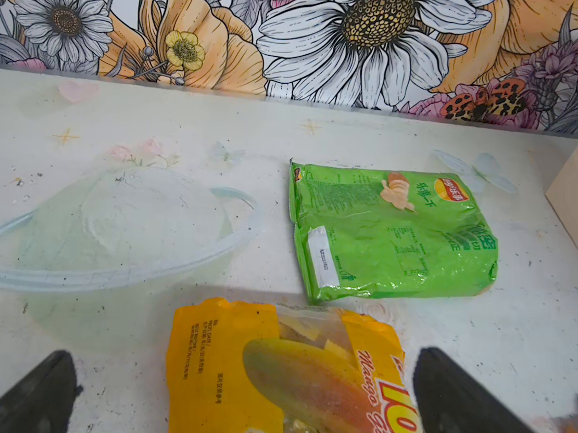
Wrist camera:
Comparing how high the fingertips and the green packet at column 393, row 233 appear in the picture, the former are lower.
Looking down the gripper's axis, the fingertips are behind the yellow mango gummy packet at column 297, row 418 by 5.9 centimeters.
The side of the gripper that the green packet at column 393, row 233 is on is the right.
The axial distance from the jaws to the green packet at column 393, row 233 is 22.9 centimeters.
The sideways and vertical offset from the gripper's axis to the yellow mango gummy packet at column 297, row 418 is 3.0 centimeters to the right and 12.1 centimeters down.
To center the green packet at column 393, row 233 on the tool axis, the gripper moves 15.2 centimeters to the right and 12.5 centimeters down.
